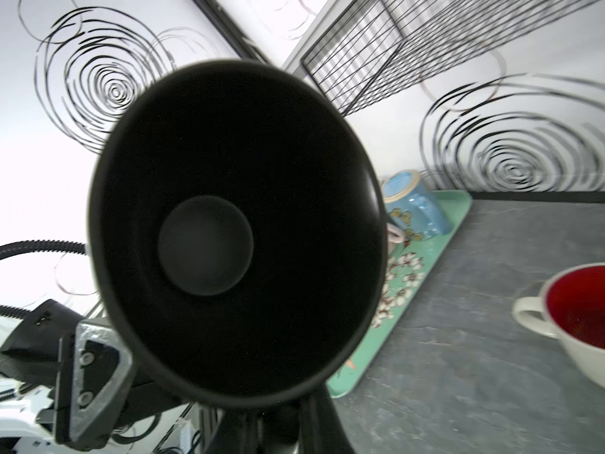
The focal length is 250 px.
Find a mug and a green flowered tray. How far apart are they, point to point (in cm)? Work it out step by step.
Mug: pixel (415, 212), depth: about 47.1 cm
Green flowered tray: pixel (412, 260), depth: about 49.4 cm
Gap across the image: about 8.8 cm
Depth gap = 49.4 - 47.1 = 2.3 cm
Total distance = sqrt(gap across the image^2 + depth gap^2) = sqrt(8.8^2 + 2.3^2) = 9.1 cm
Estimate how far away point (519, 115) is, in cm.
37.9
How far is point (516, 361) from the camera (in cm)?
29.7
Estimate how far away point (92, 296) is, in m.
0.66
